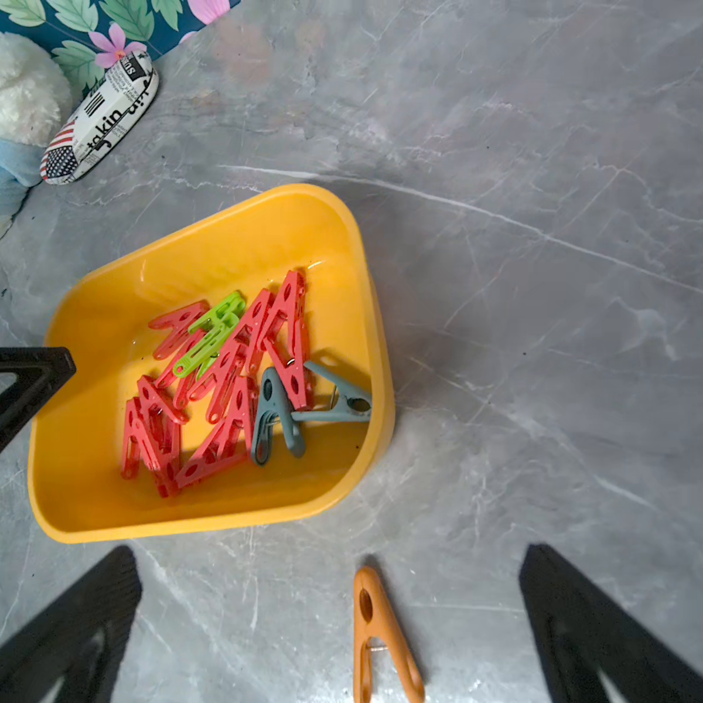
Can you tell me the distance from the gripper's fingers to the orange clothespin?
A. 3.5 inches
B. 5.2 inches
B
